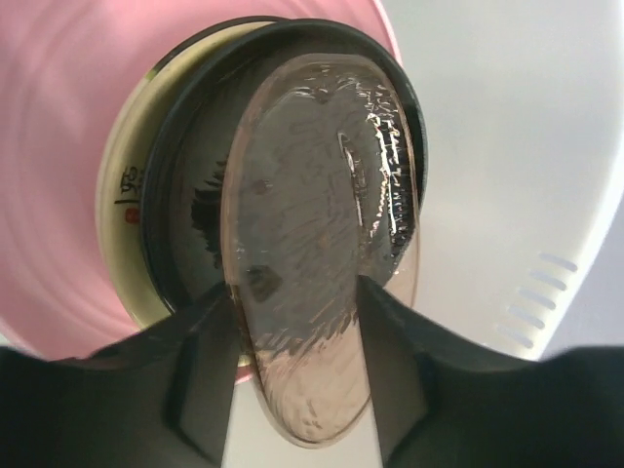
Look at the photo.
What's the range from the camera to the surface at (31,186)? Reply in plain English.
Answer: The camera sees the surface at (31,186) at a depth of 12.3 centimetres.
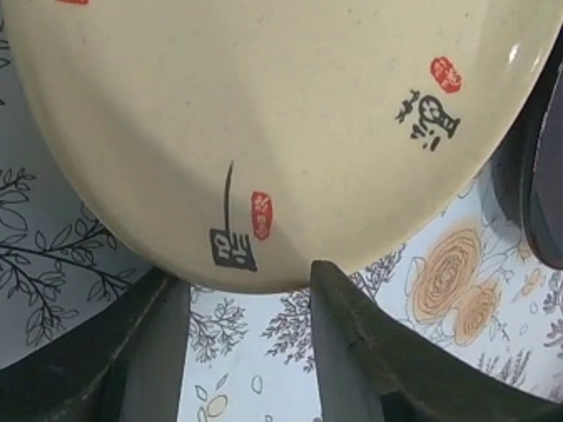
What's the range from the camera to the surface at (346,137)? Reply in plain English.
Answer: The camera sees the surface at (346,137) at a depth of 16.6 centimetres.
